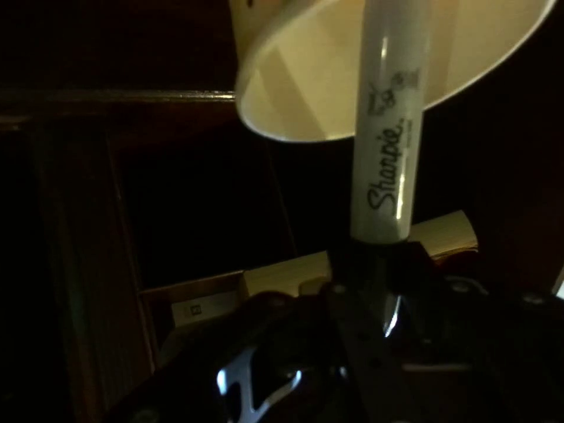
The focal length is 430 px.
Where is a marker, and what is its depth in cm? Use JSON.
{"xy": [389, 135], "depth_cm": 13.8}
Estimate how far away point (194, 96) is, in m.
0.319
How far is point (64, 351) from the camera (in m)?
0.267
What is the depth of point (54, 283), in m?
0.277
